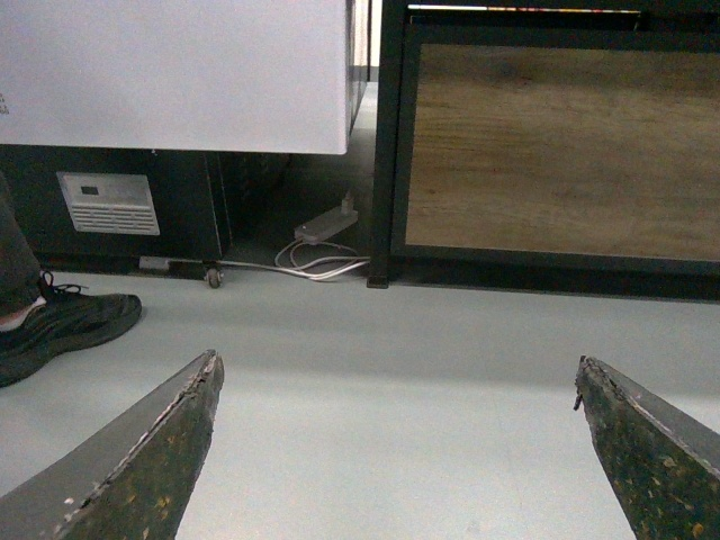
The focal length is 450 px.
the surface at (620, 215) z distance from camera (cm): 101
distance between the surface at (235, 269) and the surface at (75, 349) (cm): 40
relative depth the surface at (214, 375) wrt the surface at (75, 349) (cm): -80
